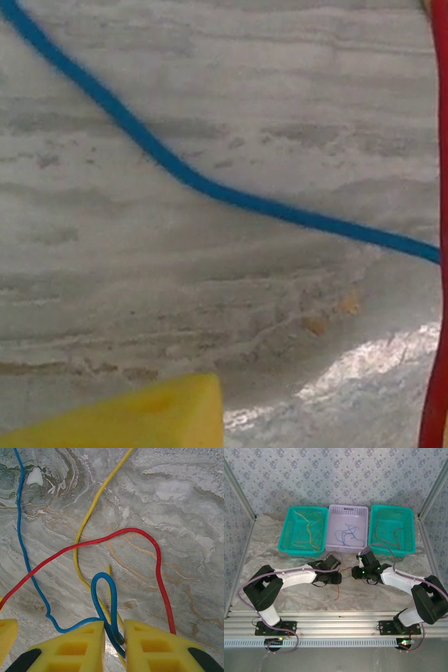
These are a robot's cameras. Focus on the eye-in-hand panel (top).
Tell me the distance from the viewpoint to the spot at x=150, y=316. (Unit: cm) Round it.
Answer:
11
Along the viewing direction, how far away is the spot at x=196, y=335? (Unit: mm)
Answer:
113
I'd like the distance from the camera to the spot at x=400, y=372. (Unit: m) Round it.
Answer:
0.12
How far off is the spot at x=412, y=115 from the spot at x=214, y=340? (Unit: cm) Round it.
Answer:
5
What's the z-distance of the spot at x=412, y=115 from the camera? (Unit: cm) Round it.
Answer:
11
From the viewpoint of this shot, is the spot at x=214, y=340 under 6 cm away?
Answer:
no
